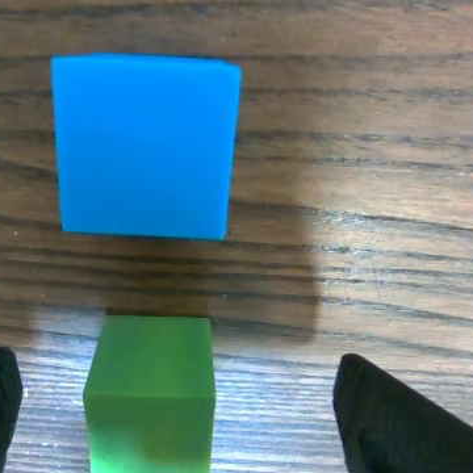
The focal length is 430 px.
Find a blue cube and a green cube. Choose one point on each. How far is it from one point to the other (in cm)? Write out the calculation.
Blue cube: pixel (145, 145), depth ≈ 6.2 cm
Green cube: pixel (149, 392), depth ≈ 8.3 cm
Difference across the image ≈ 4.3 cm
Depth difference = 8.3 − 6.2 = 2.1 cm
Straight-line distance = √(difference across the image² + depth difference²) = √(4.3² + 2.1²) = 4.8 cm
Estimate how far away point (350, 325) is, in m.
0.106
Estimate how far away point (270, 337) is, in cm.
10.8
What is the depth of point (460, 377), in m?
0.113
